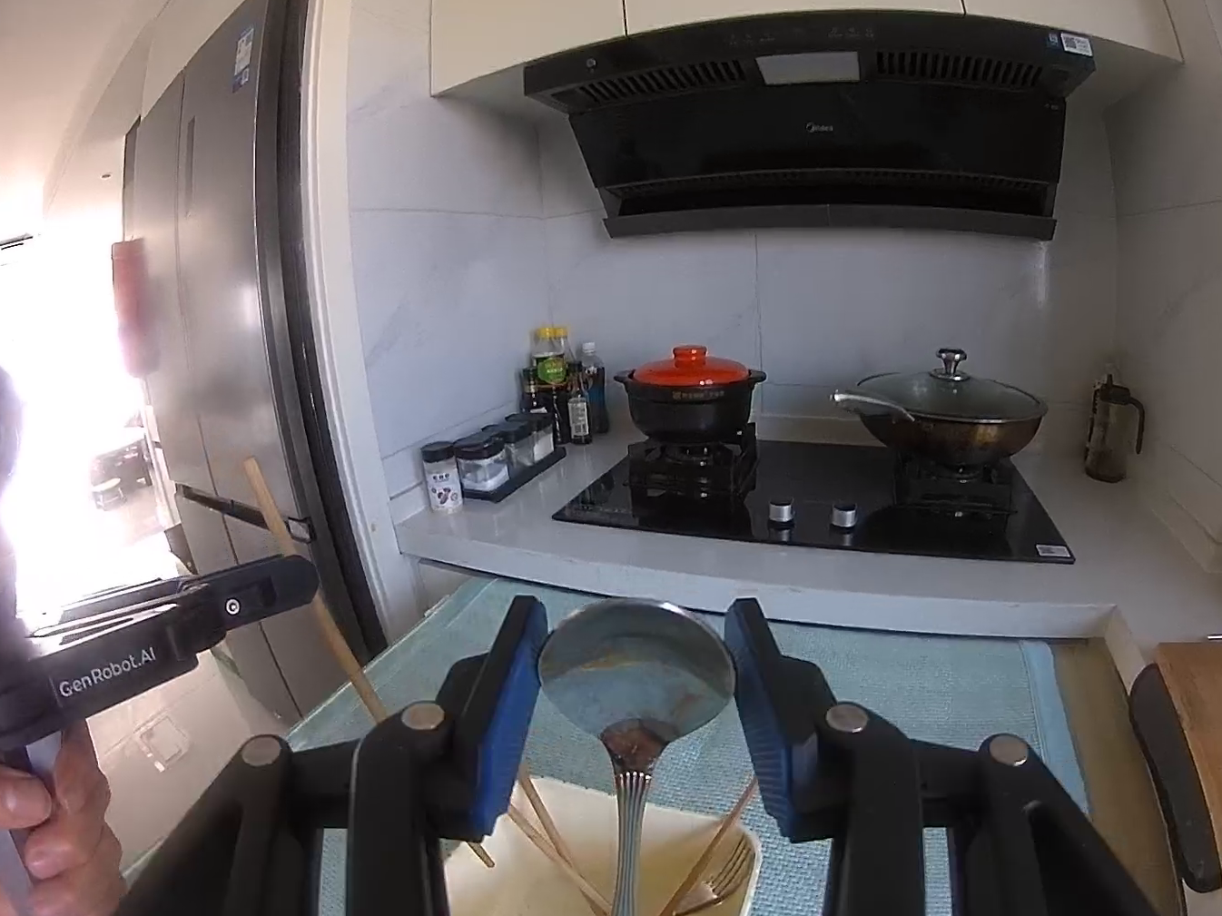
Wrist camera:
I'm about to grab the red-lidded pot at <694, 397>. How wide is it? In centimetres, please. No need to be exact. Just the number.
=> 21
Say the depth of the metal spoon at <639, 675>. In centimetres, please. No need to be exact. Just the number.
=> 10
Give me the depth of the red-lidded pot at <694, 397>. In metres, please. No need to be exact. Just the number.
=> 0.84
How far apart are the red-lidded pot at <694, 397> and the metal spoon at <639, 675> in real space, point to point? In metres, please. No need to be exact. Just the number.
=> 0.76
